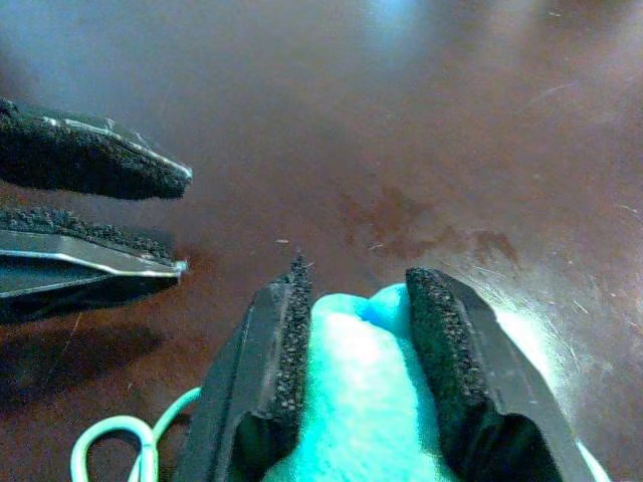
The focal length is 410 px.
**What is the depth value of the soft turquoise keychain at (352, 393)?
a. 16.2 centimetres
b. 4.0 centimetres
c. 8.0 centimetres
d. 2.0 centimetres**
c

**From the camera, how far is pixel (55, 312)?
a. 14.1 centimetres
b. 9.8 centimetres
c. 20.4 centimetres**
b

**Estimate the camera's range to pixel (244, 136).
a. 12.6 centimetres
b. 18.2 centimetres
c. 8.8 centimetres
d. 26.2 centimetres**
b

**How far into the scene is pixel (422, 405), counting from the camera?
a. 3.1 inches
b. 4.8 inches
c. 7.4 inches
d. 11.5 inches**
a

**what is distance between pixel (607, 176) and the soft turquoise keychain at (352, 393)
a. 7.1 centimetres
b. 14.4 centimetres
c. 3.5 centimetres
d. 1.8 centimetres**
b

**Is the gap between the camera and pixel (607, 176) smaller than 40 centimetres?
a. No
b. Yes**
b

